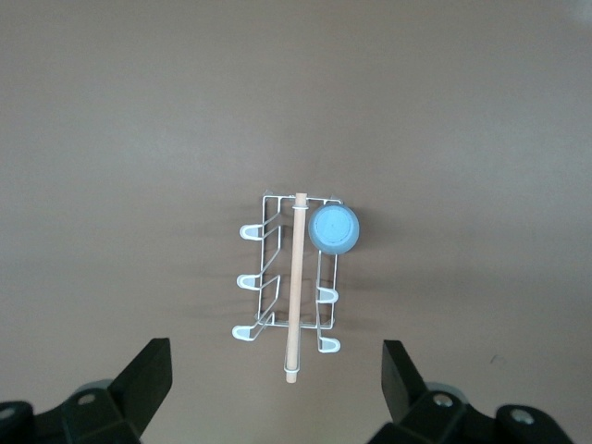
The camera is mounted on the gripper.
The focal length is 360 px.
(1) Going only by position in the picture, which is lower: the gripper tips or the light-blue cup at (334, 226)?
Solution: the gripper tips
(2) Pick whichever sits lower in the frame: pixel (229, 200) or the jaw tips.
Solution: the jaw tips
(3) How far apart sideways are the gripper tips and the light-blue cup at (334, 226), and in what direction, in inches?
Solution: 2.2 to the right
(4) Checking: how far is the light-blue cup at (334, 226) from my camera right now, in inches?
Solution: 18.9
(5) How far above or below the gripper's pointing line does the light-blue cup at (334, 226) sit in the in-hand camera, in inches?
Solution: 1.3 up
